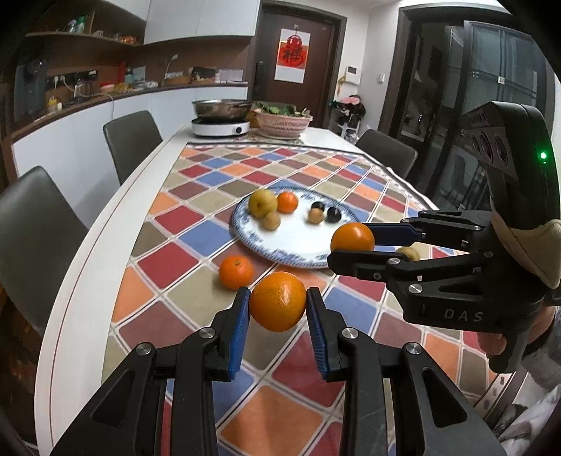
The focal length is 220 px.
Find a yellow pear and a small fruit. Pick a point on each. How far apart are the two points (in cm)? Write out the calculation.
Yellow pear: at (262, 203), depth ≈ 33.7 cm
Small fruit: at (277, 300), depth ≈ 10.3 cm
Gap across the image ≈ 8.9 cm
Depth gap = 33.7 - 10.3 = 23.4 cm
Distance = sqrt(gap across the image^2 + depth gap^2) = sqrt(8.9^2 + 23.4^2) = 25.0 cm
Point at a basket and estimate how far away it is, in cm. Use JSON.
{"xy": [273, 125], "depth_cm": 76.0}
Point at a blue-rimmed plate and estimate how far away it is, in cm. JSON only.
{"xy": [298, 244], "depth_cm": 32.1}
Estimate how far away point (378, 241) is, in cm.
15.7
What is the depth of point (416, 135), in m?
1.888
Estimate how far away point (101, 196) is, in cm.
88.6
